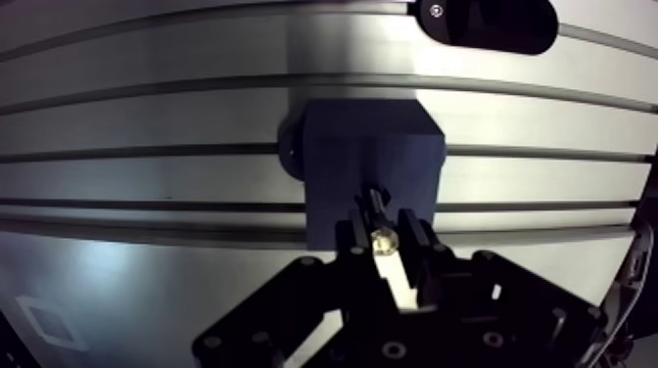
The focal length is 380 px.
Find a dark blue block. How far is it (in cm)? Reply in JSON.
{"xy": [372, 147], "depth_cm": 19.2}
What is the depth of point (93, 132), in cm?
26.8
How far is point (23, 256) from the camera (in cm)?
32.7
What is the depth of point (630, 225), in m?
0.29
